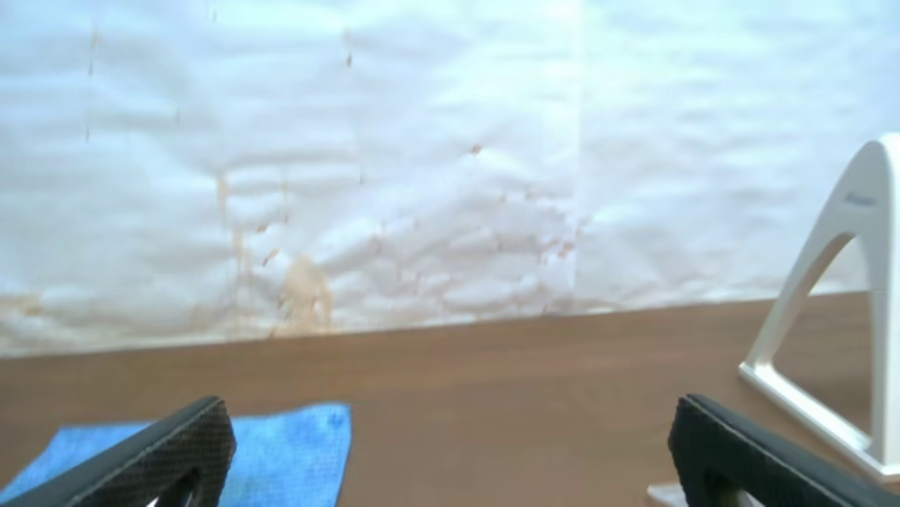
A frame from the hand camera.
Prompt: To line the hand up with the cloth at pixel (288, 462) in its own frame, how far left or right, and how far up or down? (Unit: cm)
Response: left: 15.0 cm / down: 27.7 cm

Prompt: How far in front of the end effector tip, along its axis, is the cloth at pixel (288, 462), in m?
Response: 0.203 m

